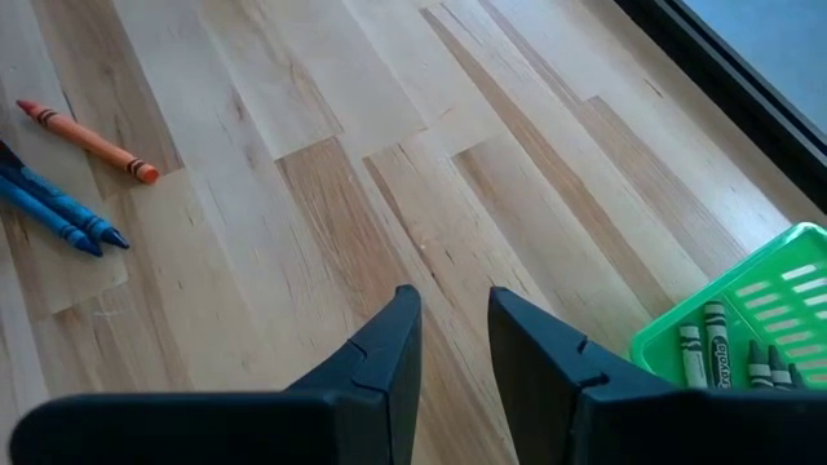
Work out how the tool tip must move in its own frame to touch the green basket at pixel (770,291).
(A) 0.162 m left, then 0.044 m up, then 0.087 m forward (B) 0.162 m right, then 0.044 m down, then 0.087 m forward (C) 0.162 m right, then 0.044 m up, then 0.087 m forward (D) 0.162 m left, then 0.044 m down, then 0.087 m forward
B
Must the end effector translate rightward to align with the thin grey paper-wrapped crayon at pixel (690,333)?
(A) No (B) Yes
B
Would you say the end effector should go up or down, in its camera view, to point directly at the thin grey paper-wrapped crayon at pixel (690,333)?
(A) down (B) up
A
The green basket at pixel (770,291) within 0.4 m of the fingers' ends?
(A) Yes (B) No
A
